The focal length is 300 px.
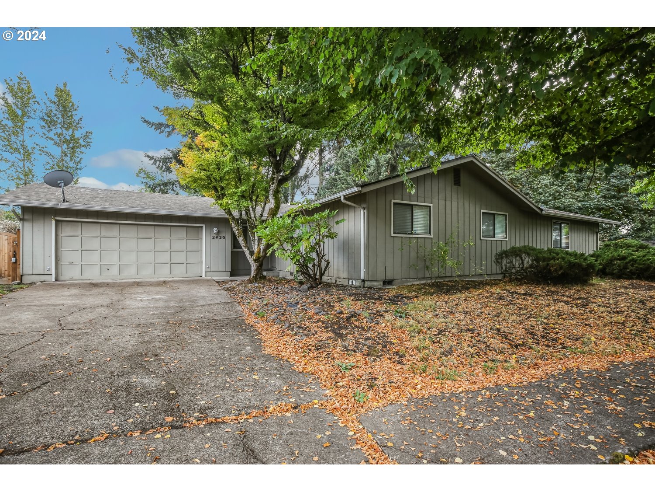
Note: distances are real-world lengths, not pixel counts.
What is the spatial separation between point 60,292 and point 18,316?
2697 millimetres

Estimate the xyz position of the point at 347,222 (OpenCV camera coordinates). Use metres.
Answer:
(0.56, -0.64, 8.34)

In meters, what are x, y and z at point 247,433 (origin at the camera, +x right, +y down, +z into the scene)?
(-0.56, 1.30, 2.11)

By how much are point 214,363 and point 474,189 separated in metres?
9.37

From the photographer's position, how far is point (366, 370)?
3.26 m

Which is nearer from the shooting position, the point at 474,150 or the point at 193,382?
the point at 193,382

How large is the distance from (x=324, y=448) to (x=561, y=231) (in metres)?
14.2

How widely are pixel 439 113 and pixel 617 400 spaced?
13.5 feet

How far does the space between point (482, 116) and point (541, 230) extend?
8624mm

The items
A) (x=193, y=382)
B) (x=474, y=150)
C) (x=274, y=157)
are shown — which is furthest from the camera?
(x=274, y=157)

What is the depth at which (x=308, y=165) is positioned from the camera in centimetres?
2280

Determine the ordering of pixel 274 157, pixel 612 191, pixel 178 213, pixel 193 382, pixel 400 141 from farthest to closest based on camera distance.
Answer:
pixel 612 191
pixel 178 213
pixel 274 157
pixel 400 141
pixel 193 382

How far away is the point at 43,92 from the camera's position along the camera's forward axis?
14055mm

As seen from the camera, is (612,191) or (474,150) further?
(612,191)

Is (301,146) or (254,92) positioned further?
(301,146)

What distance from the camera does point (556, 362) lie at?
365 centimetres

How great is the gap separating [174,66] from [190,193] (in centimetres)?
1601

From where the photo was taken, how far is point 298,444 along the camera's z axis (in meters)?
1.99

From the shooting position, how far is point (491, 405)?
8.49 ft

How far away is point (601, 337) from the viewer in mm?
4496

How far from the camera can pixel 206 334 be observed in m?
4.46

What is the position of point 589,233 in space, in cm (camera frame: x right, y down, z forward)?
(1158, -54, 1336)

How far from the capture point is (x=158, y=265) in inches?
418
